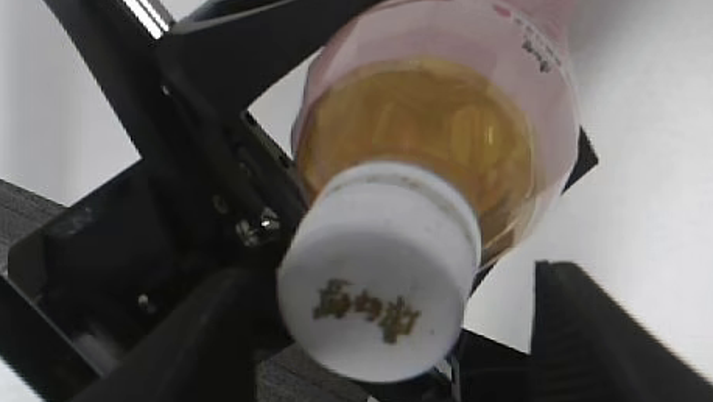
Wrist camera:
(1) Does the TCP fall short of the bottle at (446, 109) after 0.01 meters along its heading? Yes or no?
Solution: yes
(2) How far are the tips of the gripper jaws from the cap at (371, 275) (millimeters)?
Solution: Approximately 19 millimeters.
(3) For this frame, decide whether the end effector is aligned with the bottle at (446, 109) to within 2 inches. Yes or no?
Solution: yes
